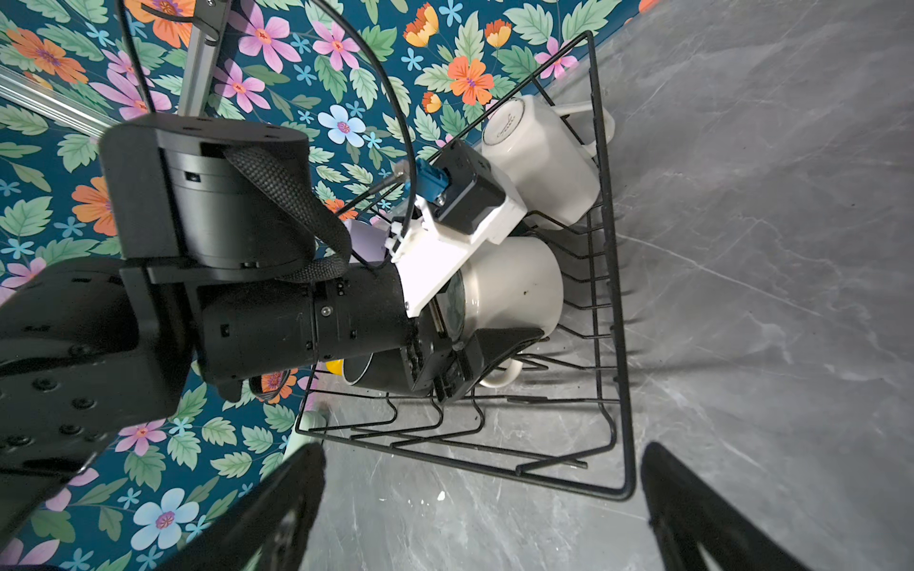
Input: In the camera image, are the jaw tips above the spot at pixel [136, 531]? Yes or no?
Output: Yes
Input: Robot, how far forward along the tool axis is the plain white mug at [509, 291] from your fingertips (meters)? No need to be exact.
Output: ~0.13 m
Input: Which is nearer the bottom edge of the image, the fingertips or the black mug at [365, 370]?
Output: The fingertips
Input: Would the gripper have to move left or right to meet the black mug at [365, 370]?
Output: Left
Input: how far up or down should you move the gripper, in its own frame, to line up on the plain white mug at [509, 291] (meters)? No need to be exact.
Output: Down 0.02 m
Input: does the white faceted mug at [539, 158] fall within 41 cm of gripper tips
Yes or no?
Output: Yes
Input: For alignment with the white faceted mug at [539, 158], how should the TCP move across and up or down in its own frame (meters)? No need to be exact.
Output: Right 0.06 m / up 0.05 m
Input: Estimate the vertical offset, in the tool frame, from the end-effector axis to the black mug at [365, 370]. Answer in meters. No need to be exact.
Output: Down 0.16 m
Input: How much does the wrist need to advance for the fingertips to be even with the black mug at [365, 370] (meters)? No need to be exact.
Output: ~0.21 m
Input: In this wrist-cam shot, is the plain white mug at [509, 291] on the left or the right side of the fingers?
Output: Right
